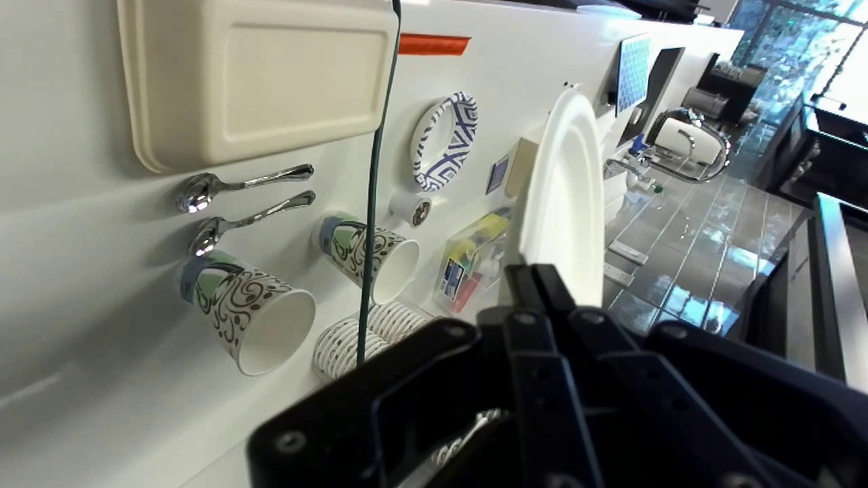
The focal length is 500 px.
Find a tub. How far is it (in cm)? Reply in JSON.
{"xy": [258, 75], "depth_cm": 34.3}
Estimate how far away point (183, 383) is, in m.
0.53
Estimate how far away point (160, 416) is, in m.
0.53
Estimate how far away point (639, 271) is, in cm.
142.0
